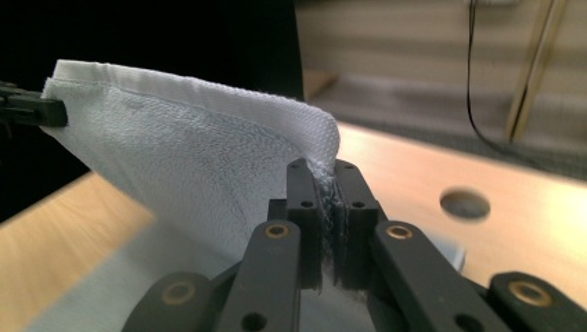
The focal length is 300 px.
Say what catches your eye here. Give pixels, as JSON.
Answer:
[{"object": "towel", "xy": [201, 159]}]

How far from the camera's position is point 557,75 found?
44.43 inches

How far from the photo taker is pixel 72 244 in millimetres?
413

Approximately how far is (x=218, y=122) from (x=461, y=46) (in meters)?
1.42

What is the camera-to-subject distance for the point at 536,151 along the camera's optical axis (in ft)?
4.15

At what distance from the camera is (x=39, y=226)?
0.46m

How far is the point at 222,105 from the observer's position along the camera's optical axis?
0.506 feet

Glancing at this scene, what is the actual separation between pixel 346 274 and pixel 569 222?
0.33 metres

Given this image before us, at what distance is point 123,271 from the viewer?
354 millimetres

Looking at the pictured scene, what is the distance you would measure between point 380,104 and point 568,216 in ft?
5.22

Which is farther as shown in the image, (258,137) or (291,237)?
(258,137)

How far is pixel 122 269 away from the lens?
1.170 ft

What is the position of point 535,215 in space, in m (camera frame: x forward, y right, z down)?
(0.304, 0.247, 0.051)

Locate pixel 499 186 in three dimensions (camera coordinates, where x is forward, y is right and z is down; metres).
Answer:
(0.342, 0.236, 0.023)

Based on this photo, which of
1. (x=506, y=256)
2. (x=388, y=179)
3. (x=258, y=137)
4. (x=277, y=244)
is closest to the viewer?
(x=277, y=244)

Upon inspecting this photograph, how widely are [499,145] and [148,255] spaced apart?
1.47m

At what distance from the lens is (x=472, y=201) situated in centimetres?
33.3

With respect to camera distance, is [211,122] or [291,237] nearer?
[291,237]
